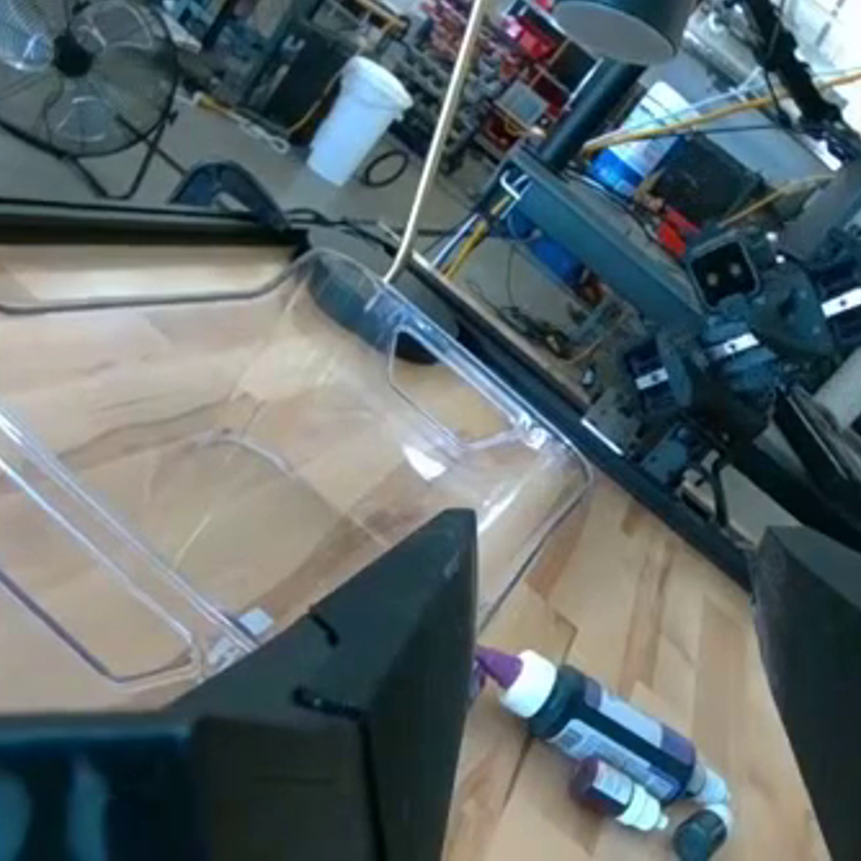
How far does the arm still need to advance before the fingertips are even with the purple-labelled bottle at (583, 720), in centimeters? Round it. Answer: 21cm
